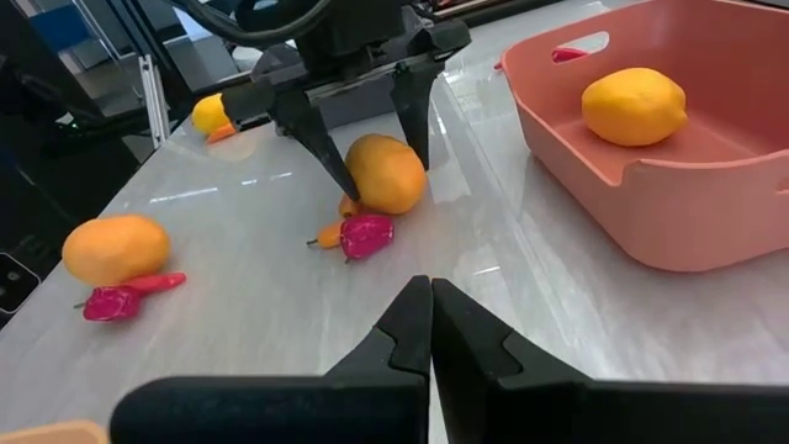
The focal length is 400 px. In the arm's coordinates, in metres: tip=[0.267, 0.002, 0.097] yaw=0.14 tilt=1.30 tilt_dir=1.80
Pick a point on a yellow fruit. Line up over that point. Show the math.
Yellow fruit: pixel (634, 100)
Where the gripper would land: below the image
Offset right in the image ≈ 0.141 m
Offset up in the image ≈ 0.192 m
Image right, in the arm's axes = (cos(yaw), sin(yaw)) = (cos(0.14), sin(0.14)) = (0.990, 0.140)
Image up, in the arm's axes = (-sin(yaw), cos(yaw)) = (-0.140, 0.990)
Move = offset right × image right + offset up × image up = 0.141 × (0.990, 0.140) + 0.192 × (-0.140, 0.990) = (0.113, 0.210) m
Goal = tip + move = (0.267, 0.002) + (0.113, 0.210) = (0.380, 0.212) m
Length of the move = √(0.113² + 0.210²) = 0.238 m
Lined up already (within 0.02 m)? 0.238 ≥ 0.02, so no
